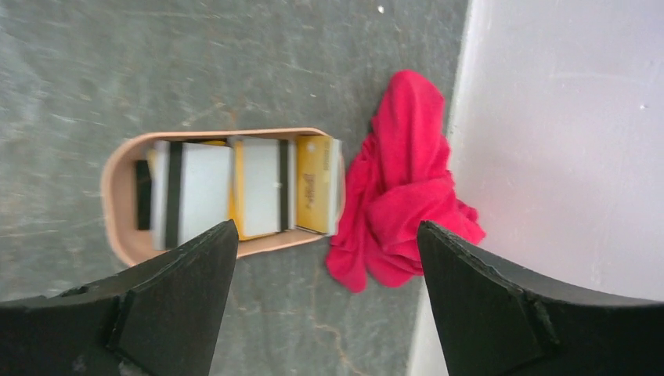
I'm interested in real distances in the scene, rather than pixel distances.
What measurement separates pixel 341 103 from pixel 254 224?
0.16 metres

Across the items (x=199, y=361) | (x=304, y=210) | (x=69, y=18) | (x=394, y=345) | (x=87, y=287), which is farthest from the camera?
(x=394, y=345)

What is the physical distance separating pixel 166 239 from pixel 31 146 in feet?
0.35

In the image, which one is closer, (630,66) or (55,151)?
(55,151)

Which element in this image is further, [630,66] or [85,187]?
[630,66]

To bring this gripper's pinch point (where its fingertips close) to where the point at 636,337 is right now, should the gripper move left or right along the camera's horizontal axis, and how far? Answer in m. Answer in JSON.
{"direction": "right", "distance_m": 0.044}

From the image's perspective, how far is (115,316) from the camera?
0.07m

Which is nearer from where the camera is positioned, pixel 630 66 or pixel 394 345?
pixel 630 66

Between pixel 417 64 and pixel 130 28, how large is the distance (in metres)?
0.31

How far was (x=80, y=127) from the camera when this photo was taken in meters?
0.24

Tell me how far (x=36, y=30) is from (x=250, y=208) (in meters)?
0.19

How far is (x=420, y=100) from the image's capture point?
36.1cm

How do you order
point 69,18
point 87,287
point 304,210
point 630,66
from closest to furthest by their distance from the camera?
point 87,287
point 69,18
point 304,210
point 630,66

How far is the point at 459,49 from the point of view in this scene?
1.525ft

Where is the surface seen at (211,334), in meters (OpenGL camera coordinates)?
(-0.041, -0.050, -0.116)

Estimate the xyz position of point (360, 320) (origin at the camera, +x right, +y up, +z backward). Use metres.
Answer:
(0.037, -0.160, -0.411)

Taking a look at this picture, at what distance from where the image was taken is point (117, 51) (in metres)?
0.25

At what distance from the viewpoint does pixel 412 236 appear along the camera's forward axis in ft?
1.08

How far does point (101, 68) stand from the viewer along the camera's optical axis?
0.24m

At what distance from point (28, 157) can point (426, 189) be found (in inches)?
12.12

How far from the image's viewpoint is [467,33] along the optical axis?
0.47 m

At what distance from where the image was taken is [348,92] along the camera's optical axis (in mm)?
366

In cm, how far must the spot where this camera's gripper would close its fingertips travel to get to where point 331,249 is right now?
22.2

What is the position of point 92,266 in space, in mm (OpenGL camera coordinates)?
(-177, -58, -250)

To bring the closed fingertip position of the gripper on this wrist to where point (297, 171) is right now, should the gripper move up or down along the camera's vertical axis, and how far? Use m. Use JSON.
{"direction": "up", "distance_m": 0.033}

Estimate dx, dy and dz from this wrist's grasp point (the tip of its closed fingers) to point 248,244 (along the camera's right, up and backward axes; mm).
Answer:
(-70, -31, -145)

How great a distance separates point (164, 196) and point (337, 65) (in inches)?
8.38
